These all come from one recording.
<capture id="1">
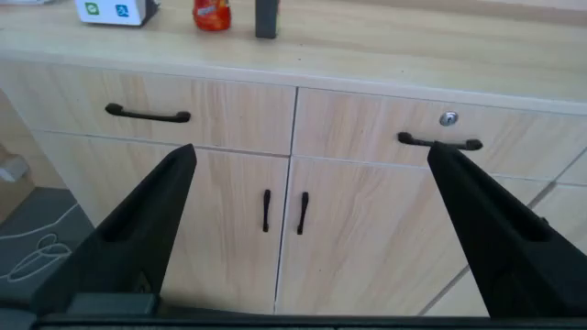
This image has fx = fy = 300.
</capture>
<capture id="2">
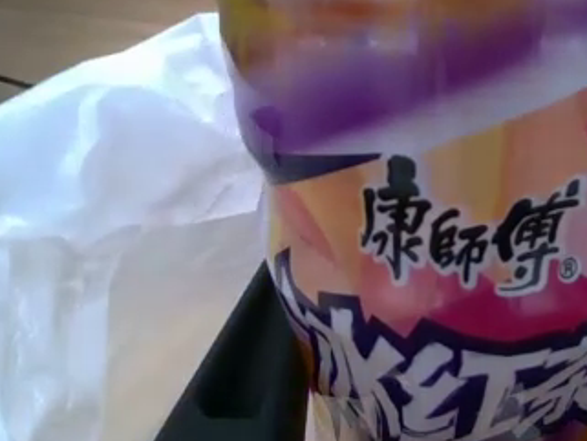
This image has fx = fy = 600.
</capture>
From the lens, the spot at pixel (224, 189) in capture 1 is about 59.1 centimetres away.
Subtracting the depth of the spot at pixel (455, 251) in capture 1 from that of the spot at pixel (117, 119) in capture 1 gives -28.0 centimetres.
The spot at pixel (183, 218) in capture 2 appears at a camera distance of 18.4 centimetres.
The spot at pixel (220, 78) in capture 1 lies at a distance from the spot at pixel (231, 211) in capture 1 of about 32.8 centimetres.
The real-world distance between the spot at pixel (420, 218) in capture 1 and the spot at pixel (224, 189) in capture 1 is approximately 42.1 centimetres.
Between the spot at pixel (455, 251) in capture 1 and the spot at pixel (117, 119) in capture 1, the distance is 79.2 centimetres.
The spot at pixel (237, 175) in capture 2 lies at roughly 18.8 centimetres from the camera.
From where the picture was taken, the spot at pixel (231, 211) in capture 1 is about 65.2 centimetres away.
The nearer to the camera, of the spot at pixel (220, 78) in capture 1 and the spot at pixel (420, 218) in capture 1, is the spot at pixel (220, 78) in capture 1.
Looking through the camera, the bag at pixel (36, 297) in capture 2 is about 14.2 centimetres away.
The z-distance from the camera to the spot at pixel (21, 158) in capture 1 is 133.2 centimetres.
